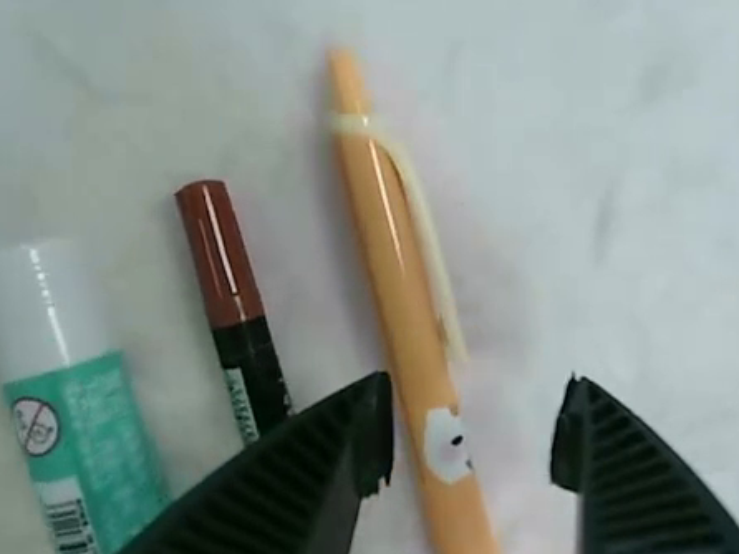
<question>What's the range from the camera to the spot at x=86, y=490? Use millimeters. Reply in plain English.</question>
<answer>I'd say 132 mm.</answer>
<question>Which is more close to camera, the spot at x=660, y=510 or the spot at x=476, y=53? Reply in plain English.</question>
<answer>The spot at x=660, y=510 is closer.</answer>
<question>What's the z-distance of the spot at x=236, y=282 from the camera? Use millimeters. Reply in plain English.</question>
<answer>137 mm or so.</answer>
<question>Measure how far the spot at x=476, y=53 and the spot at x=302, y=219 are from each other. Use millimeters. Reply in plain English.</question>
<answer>About 46 mm apart.</answer>
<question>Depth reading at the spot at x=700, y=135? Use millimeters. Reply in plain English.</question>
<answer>Maybe 140 mm.</answer>
